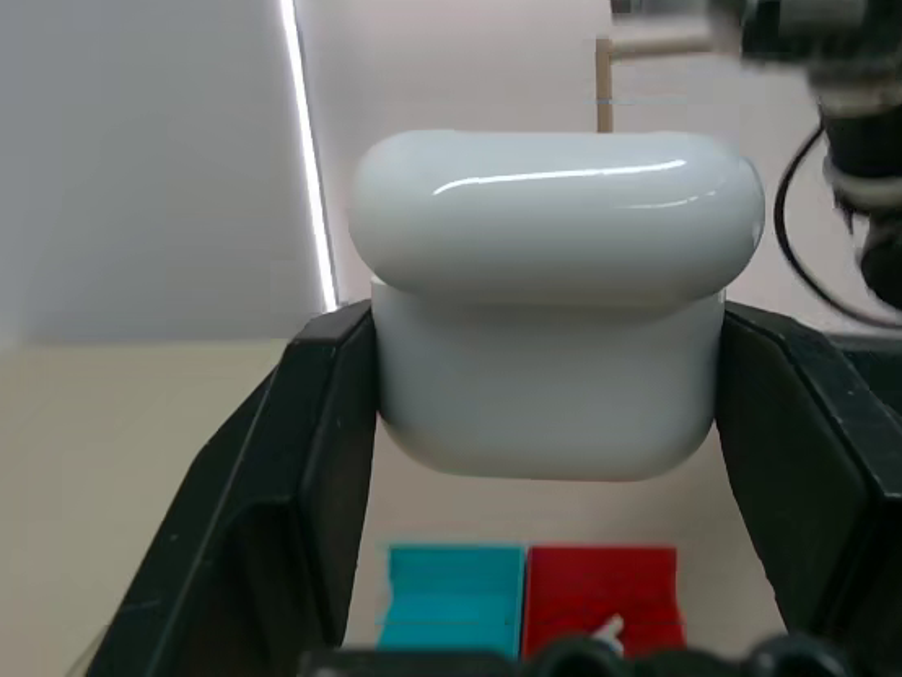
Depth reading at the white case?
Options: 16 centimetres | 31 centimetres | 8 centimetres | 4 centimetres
8 centimetres
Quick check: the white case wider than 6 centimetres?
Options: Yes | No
No
